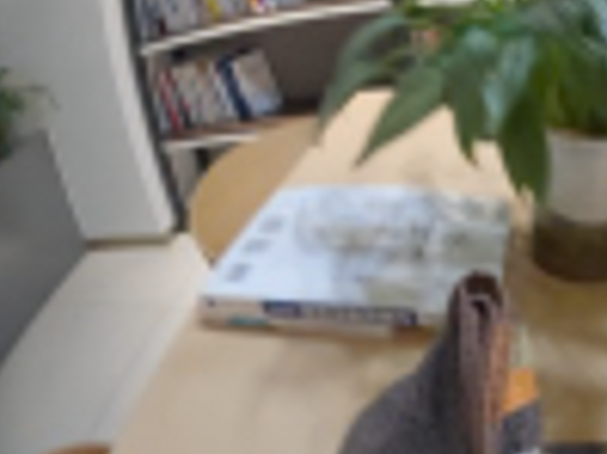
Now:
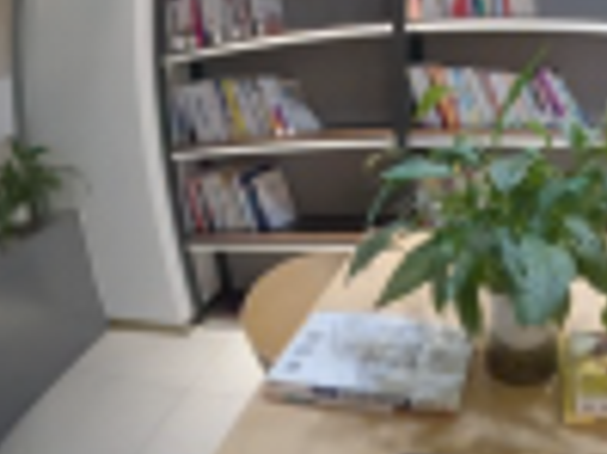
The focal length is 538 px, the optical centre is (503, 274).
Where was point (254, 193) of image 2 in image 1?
[233, 79]
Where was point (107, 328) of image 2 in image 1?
[86, 250]
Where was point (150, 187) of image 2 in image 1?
[118, 87]
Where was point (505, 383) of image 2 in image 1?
[563, 280]
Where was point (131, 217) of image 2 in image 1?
[101, 124]
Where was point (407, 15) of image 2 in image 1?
out of view
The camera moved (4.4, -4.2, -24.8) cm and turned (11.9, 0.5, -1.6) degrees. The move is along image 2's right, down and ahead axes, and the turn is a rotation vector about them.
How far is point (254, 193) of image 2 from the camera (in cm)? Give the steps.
In image 1: (233, 79)
Lens distortion: too large to triangulate
Depth ≈ 206.5 cm
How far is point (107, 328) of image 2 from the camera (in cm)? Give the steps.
In image 1: (86, 250)
Lens distortion: too large to triangulate
Depth ≈ 214.8 cm
